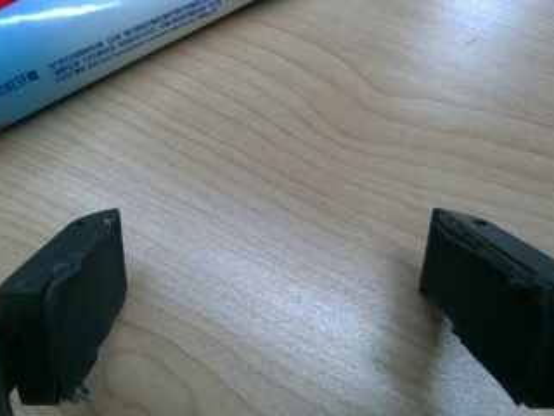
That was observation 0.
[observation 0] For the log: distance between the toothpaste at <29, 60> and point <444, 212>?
They're about 12.3 cm apart.
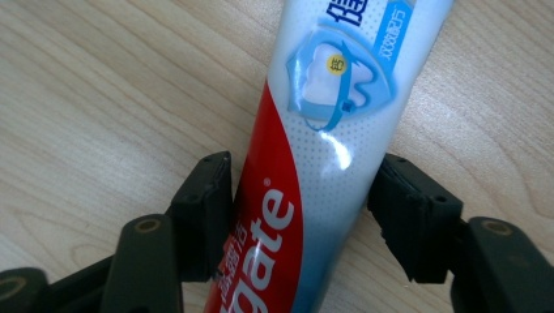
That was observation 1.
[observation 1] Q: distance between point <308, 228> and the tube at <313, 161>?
About 1.7 cm.
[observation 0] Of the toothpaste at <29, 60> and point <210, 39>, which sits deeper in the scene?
It's point <210, 39>.
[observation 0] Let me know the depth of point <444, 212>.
Estimated at 8.9 cm.
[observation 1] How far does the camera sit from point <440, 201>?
That's 6.6 cm.
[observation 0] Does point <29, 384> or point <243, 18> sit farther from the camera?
Point <243, 18> sits farther back.
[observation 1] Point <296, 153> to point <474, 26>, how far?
8.1 cm or so.
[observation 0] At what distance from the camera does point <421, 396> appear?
Roughly 9.4 cm.
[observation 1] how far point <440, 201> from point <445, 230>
They're about 0.7 cm apart.
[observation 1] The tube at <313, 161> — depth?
About 7.2 cm.
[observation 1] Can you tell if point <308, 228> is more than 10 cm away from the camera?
No
